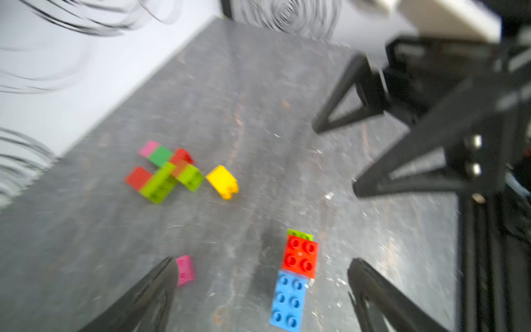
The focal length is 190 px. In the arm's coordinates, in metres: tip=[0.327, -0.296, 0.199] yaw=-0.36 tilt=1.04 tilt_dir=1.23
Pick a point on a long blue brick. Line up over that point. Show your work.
Long blue brick: pixel (288, 301)
Where the gripper would land: (270, 286)
Gap right in the image ≈ 0.020 m
Gap up in the image ≈ -0.016 m
Image right, in the arm's axes = (cos(yaw), sin(yaw)) = (cos(-0.36), sin(-0.36)) = (0.936, -0.352)
Image up, in the arm's axes = (-sin(yaw), cos(yaw)) = (0.352, 0.936)
Move = gap right * image right + gap up * image up = 0.020 * (0.936, -0.352) + (-0.016) * (0.352, 0.936) = (0.013, -0.022) m
Goal = tip + move = (0.327, -0.296) + (0.013, -0.022) = (0.340, -0.318) m
Distance to move = sqrt(0.013^2 + (-0.022)^2) = 0.026 m
Already lined up (within 0.02 m)? 0.026 >= 0.02, so no
